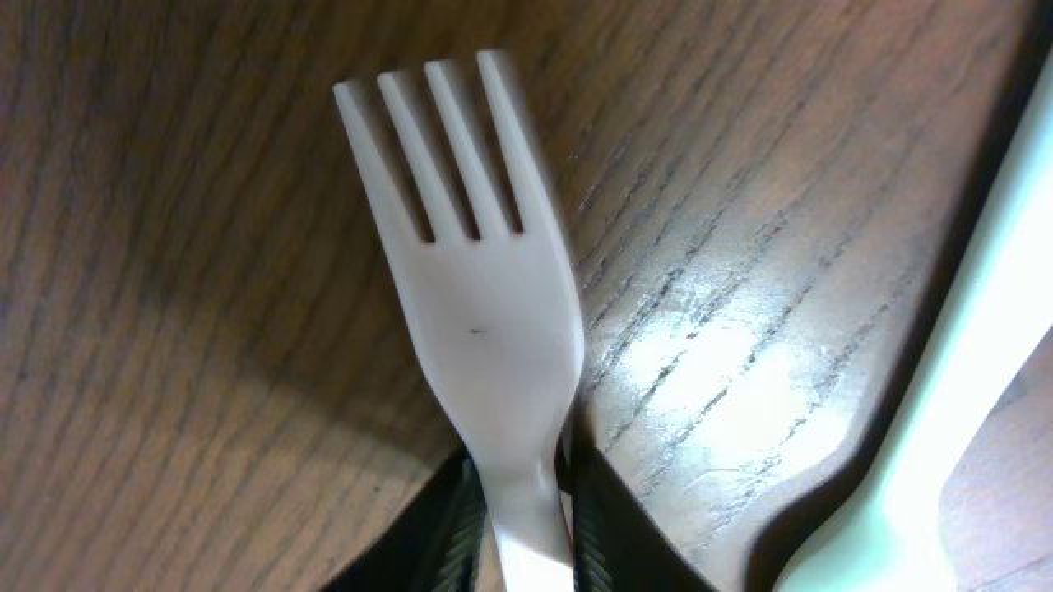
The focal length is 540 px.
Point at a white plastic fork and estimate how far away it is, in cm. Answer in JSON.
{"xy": [487, 288], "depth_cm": 7.8}
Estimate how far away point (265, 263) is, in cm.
7.9
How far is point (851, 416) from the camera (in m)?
0.091
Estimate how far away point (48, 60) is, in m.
0.067
